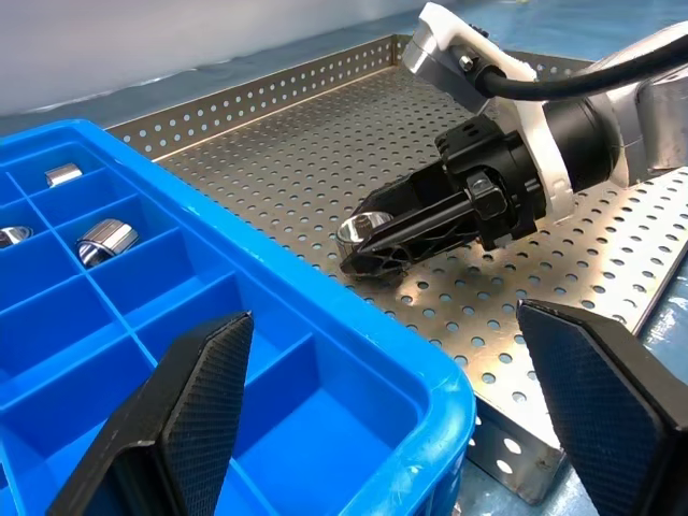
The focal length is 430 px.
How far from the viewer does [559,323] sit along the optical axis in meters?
0.09

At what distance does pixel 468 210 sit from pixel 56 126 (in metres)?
0.27

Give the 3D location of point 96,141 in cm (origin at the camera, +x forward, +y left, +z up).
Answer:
(26.1, 15.4, 7.6)

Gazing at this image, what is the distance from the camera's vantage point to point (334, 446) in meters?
0.18

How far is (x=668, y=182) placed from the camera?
0.32 m

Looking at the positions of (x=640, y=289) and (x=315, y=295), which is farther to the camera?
(x=640, y=289)

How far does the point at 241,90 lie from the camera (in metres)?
0.43

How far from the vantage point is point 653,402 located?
62 millimetres

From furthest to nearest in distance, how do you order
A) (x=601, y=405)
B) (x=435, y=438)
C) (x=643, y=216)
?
1. (x=643, y=216)
2. (x=435, y=438)
3. (x=601, y=405)

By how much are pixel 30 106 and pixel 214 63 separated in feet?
0.79

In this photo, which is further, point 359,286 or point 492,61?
point 359,286

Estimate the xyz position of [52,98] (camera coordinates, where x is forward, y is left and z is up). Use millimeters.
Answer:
(505, 352, 201)

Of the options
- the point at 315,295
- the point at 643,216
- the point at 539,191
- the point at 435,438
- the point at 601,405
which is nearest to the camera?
the point at 601,405

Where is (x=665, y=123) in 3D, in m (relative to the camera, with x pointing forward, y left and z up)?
(0.179, -0.139, 0.061)

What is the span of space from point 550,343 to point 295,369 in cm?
10.8

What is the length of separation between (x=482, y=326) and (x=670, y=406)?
17.2 centimetres

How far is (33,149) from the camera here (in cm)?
27.1

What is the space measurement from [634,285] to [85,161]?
1.186 ft

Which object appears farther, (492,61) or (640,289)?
(640,289)

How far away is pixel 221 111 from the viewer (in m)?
0.43

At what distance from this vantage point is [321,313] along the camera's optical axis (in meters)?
0.15

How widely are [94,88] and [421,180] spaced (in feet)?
1.59

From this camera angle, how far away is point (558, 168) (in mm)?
195
